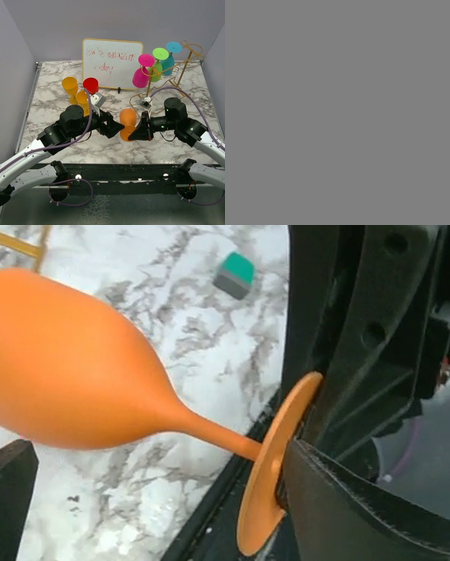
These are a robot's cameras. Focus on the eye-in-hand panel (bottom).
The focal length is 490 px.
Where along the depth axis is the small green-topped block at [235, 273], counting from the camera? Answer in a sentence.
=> From the look of it, the small green-topped block at [235, 273] is 588 millimetres from the camera.
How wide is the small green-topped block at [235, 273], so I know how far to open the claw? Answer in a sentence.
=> For the small green-topped block at [235, 273], the width is 47 millimetres.
